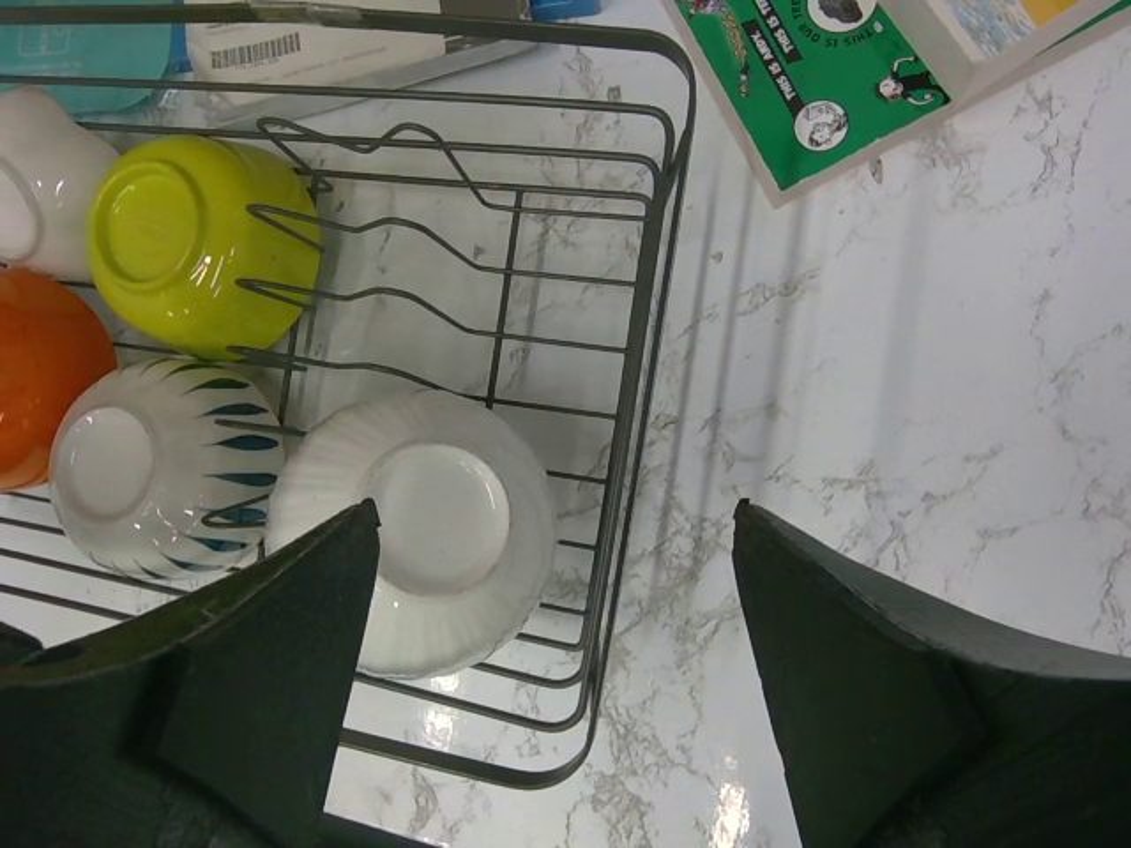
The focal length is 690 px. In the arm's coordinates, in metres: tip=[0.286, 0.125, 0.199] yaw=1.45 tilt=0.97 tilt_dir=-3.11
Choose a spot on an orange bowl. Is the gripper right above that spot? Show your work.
Orange bowl: pixel (57, 352)
Spot straight below the gripper: (643, 503)
Gap right in the image ≈ -0.278 m
Gap up in the image ≈ 0.077 m
Image right, in the arm's axes = (cos(yaw), sin(yaw)) = (cos(1.45), sin(1.45)) = (0.121, 0.993)
Image up, in the arm's axes = (-sin(yaw), cos(yaw)) = (-0.993, 0.121)
Move = gap right × image right + gap up × image up = -0.278 × (0.121, 0.993) + 0.077 × (-0.993, 0.121) = (-0.110, -0.267) m
Target = tip + move = (0.286, 0.125) + (-0.110, -0.267) = (0.176, -0.142) m
Length of the move = √((-0.110)² + (-0.267)²) = 0.289 m
Lined up (within 0.02 m)? 0.289 ≥ 0.02, so no
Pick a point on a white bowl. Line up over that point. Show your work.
White bowl: pixel (456, 486)
Spot straight below the gripper: (643, 503)
Gap right in the image ≈ -0.053 m
Gap up in the image ≈ 0.009 m
Image right, in the arm's axes = (cos(yaw), sin(yaw)) = (cos(1.45), sin(1.45)) = (0.121, 0.993)
Image up, in the arm's axes = (-sin(yaw), cos(yaw)) = (-0.993, 0.121)
Move = gap right × image right + gap up × image up = -0.053 × (0.121, 0.993) + 0.009 × (-0.993, 0.121) = (-0.015, -0.052) m
Target = tip + move = (0.286, 0.125) + (-0.015, -0.052) = (0.271, 0.073) m
Length of the move = √((-0.015)² + (-0.052)²) = 0.054 m
Already lined up (within 0.02 m)? 0.054 ≥ 0.02, so no
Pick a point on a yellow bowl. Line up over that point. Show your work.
Yellow bowl: pixel (174, 237)
Spot straight below the gripper: (643, 503)
Gap right in the image ≈ -0.196 m
Gap up in the image ≈ 0.120 m
Image right, in the arm's axes = (cos(yaw), sin(yaw)) = (cos(1.45), sin(1.45)) = (0.121, 0.993)
Image up, in the arm's axes = (-sin(yaw), cos(yaw)) = (-0.993, 0.121)
Move = gap right × image right + gap up × image up = -0.196 × (0.121, 0.993) + 0.120 × (-0.993, 0.121) = (-0.143, -0.180) m
Target = tip + move = (0.286, 0.125) + (-0.143, -0.180) = (0.143, -0.055) m
Length of the move = √((-0.143)² + (-0.180)²) = 0.230 m
Already lined up (within 0.02 m)? 0.230 ≥ 0.02, so no
